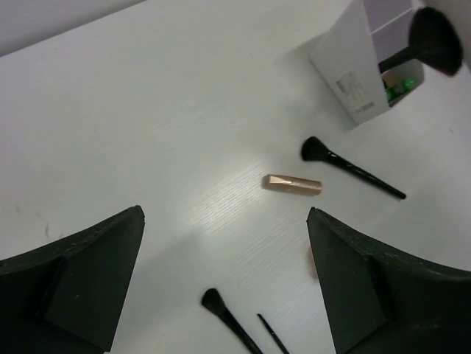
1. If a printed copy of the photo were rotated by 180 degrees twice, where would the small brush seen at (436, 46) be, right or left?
right
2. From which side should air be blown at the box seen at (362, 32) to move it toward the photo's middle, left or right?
right
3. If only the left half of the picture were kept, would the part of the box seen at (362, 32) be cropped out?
yes
